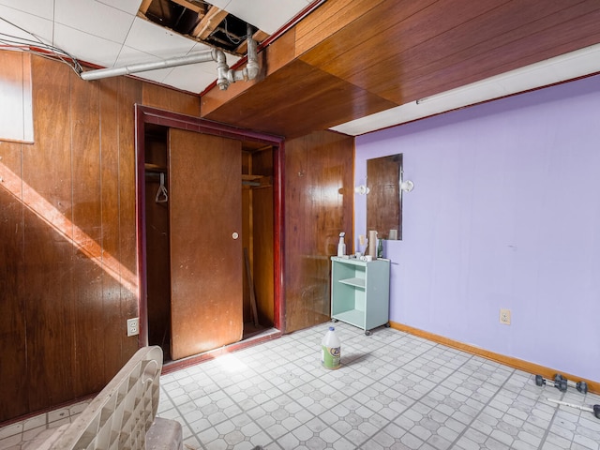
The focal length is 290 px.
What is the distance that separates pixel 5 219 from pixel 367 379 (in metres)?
2.51

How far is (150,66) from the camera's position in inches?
65.9

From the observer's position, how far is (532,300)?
2.21 m

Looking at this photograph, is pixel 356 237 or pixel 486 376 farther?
pixel 356 237

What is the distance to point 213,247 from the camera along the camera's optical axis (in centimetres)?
245

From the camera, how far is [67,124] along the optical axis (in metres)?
1.80

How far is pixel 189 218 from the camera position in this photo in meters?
2.31

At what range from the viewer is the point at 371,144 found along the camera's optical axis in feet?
10.9

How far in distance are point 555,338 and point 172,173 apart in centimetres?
312

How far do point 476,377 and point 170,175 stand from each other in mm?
2776

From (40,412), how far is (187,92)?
231 centimetres

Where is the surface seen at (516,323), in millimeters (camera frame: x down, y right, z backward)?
(788, 1722, -2289)

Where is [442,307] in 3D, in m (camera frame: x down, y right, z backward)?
(0.78, 1.35, -2.72)

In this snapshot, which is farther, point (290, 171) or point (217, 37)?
point (290, 171)

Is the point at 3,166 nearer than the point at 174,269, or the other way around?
the point at 3,166

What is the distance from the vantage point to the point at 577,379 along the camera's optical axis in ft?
6.63

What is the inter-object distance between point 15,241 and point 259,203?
6.53 feet

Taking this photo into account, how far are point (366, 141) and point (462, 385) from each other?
253 centimetres

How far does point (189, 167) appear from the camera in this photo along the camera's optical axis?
7.56 feet

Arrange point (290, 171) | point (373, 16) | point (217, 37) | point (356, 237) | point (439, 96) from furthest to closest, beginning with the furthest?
point (356, 237)
point (290, 171)
point (439, 96)
point (217, 37)
point (373, 16)

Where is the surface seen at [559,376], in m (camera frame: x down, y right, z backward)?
(1.06, 1.81, -2.01)

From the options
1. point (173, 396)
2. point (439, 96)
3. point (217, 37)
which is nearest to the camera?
point (217, 37)

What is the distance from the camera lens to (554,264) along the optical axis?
83.4 inches
